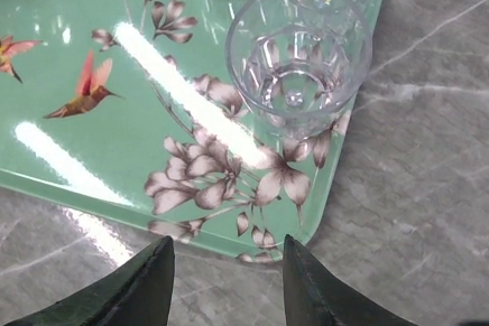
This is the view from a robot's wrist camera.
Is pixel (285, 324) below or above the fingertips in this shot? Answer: below
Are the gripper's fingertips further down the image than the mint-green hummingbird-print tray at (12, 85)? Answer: yes
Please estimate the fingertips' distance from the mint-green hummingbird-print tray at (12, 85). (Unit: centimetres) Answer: 31.1 cm
